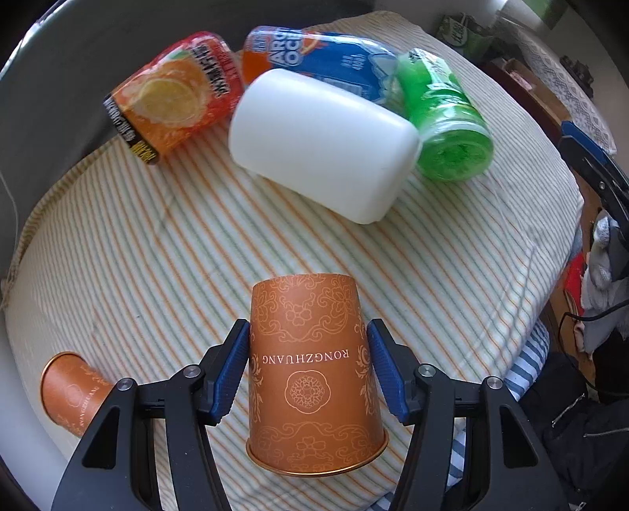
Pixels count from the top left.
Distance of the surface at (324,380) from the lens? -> 8.1 cm
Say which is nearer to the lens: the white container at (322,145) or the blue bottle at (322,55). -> the white container
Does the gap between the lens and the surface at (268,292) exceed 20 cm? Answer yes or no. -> no
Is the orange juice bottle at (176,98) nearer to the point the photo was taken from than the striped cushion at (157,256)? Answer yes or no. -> yes
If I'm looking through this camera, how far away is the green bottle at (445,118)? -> 12.5 cm
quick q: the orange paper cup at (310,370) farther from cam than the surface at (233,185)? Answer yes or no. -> no
